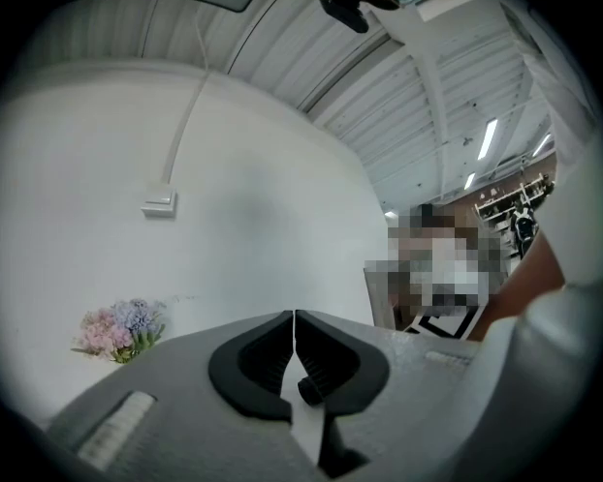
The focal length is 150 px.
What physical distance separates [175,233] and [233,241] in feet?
0.568

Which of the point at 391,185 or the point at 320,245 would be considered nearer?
the point at 320,245

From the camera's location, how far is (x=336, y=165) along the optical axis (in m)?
1.193

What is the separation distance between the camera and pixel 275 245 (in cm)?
54.9

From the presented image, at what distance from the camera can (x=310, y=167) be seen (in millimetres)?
889

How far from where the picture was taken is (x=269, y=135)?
2.382ft

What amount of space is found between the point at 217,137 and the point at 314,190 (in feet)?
1.867

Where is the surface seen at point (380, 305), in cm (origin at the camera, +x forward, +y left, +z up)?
(83.3, -50.7, -41.4)

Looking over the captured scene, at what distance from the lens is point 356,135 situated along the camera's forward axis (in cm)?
160.1

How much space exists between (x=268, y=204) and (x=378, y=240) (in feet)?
3.692

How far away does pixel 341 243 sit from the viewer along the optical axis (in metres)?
0.846

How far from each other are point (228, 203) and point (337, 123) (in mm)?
1669

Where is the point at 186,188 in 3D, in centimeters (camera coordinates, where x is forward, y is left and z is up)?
(38.2, 36.8, 17.0)

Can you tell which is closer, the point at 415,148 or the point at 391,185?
the point at 415,148

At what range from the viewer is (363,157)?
79.55 inches

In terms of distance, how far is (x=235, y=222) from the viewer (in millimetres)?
467

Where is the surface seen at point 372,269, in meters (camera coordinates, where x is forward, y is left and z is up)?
(0.881, -0.458, -0.184)

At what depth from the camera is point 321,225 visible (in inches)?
30.41

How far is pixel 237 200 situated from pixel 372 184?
3.153 metres

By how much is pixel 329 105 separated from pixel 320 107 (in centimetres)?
10.8

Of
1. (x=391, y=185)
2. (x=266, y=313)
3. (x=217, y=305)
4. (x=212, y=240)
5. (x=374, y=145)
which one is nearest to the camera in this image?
(x=217, y=305)

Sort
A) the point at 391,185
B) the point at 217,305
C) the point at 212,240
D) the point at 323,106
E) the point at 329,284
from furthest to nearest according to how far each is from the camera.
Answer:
the point at 391,185
the point at 323,106
the point at 329,284
the point at 212,240
the point at 217,305

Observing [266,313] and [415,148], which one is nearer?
[266,313]
